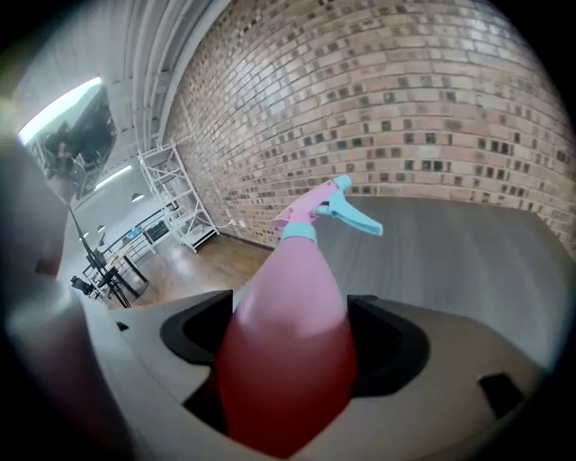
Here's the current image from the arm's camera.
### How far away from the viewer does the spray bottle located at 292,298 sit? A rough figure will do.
0.06 m

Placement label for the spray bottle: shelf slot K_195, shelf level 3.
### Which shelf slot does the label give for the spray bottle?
The label gives shelf slot K_195.

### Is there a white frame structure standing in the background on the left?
Yes, a white frame structure stands in the background on the left.

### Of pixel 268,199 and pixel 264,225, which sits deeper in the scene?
pixel 264,225

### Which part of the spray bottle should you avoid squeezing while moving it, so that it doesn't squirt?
Trigger

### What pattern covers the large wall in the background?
The wall has a pattern of bricks in rows, with some darker ones scattered among the lighter ones.

